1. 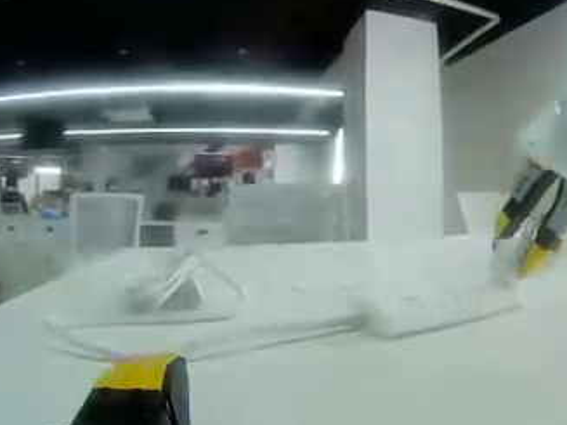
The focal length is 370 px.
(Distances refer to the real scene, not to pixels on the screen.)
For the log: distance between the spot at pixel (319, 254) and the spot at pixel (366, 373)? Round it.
65 cm

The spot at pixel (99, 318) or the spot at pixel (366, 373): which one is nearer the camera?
The spot at pixel (366, 373)

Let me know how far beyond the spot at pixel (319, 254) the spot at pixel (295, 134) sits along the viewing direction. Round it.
396 cm

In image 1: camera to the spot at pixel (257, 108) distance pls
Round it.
477 cm

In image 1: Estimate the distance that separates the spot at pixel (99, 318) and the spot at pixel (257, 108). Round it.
463 cm

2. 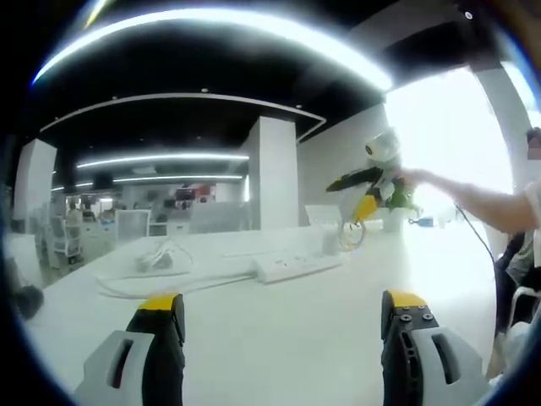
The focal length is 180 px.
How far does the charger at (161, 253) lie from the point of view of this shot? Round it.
36 cm

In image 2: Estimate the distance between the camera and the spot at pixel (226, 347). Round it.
14 cm

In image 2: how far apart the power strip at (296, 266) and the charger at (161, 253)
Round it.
32 cm

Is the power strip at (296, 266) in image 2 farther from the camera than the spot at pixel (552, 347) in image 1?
Yep

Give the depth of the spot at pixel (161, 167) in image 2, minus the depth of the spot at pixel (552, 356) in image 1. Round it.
368 cm

